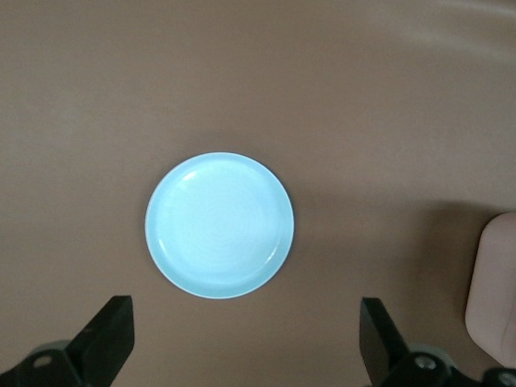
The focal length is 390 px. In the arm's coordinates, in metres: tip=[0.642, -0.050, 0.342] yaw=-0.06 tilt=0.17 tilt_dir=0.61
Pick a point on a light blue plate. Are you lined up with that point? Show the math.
Light blue plate: at (220, 214)
Going straight down, the gripper lands at: (228, 226)
Offset right in the picture ≈ -0.011 m
Offset up in the picture ≈ 0.017 m
Picture right, in the arm's axes = (cos(yaw), sin(yaw)) = (cos(-0.06), sin(-0.06)) = (0.998, -0.060)
Picture up, in the arm's axes = (-sin(yaw), cos(yaw)) = (0.060, 0.998)
Move = offset right · picture right + offset up · picture up = -0.011 · (0.998, -0.060) + 0.017 · (0.060, 0.998) = (-0.010, 0.018) m
New position = tip + move = (0.642, -0.050) + (-0.010, 0.018) = (0.632, -0.032) m
Length of the move = √((-0.010)² + 0.018²) = 0.021 m
Lined up (within 0.02 m)? 0.021 ≥ 0.02, so no
